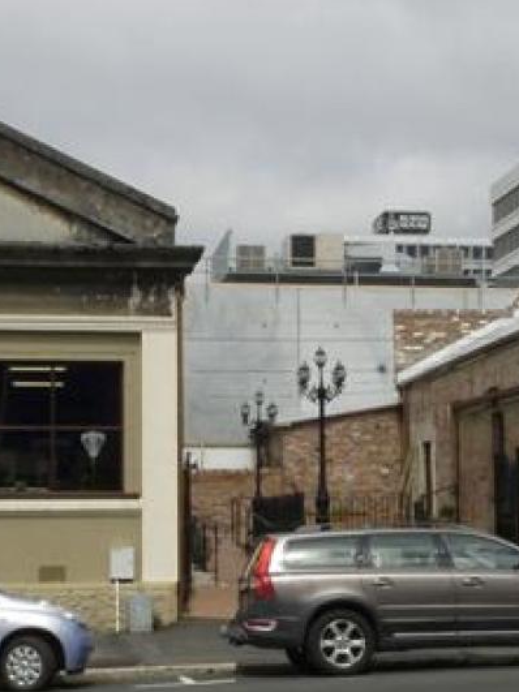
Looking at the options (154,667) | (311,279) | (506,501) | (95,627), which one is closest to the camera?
(154,667)

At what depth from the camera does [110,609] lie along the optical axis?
21.3m

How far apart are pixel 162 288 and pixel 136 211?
1218mm

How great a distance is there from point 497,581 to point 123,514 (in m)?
6.73

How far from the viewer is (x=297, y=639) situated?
16.1 metres

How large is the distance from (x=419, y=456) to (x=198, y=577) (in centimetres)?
1127

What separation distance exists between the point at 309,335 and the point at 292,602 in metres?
47.7

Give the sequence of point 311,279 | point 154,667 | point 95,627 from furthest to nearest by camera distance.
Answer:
point 311,279 > point 95,627 > point 154,667

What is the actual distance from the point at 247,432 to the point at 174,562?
39.1m

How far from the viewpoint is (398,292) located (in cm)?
6740

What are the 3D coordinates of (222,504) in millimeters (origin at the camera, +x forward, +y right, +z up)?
(46403, -1168, -5001)

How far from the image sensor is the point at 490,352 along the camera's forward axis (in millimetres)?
32792

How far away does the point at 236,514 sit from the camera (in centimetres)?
4490

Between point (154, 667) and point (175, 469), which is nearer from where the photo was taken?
point (154, 667)

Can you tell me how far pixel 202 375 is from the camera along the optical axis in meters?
63.0

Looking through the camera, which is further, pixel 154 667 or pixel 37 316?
pixel 37 316

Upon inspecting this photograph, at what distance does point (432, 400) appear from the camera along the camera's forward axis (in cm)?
3943

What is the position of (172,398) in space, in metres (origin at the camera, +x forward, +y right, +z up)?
(21.73, -1.28, -0.77)

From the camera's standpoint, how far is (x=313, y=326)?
63911 millimetres

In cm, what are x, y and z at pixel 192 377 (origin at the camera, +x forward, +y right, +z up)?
(6312, -287, -134)

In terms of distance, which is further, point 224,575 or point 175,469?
point 224,575

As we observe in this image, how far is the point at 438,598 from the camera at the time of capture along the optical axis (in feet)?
54.2

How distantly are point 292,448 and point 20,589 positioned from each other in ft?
84.7
